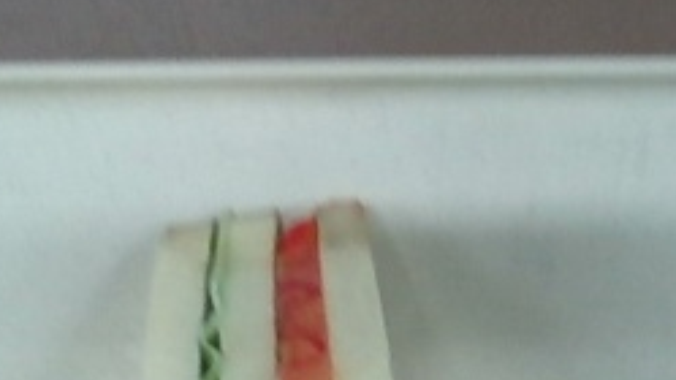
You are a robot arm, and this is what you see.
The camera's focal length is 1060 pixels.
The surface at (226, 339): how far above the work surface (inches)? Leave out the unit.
1.5
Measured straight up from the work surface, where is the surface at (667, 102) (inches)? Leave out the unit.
0.0
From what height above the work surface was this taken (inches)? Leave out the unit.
9.5
